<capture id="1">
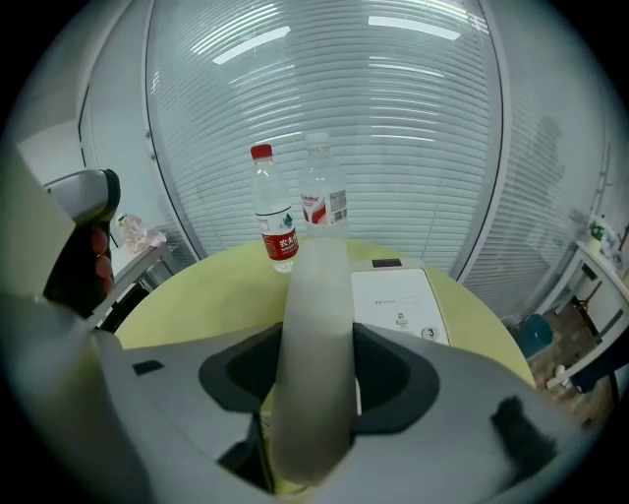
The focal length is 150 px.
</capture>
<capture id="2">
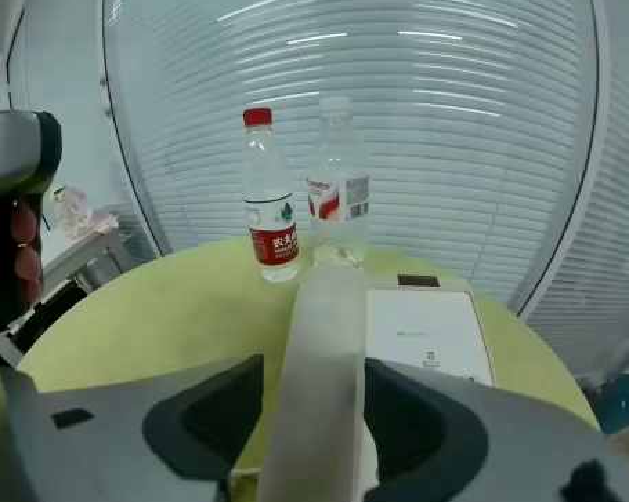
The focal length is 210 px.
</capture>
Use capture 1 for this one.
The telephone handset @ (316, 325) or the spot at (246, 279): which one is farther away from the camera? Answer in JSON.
{"value": "spot at (246, 279)"}
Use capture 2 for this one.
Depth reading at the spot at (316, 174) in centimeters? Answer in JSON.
{"value_cm": 20.3}
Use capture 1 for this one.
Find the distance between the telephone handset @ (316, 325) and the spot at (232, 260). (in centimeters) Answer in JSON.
{"value_cm": 33.1}
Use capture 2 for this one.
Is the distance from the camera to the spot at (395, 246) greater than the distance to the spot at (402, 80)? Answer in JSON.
{"value": true}
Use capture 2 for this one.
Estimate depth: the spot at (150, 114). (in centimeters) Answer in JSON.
{"value_cm": 39.7}
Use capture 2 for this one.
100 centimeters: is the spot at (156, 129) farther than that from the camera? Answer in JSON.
{"value": false}
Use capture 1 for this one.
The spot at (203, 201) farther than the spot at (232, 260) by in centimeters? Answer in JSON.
{"value_cm": 10.6}
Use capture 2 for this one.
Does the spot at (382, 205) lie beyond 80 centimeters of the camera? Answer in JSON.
{"value": false}
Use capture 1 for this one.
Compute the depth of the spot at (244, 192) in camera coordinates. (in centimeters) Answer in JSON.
{"value_cm": 41.7}
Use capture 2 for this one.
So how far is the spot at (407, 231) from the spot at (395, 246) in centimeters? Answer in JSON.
{"value_cm": 4.1}
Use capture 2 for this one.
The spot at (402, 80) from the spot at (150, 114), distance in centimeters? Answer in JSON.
{"value_cm": 58.4}
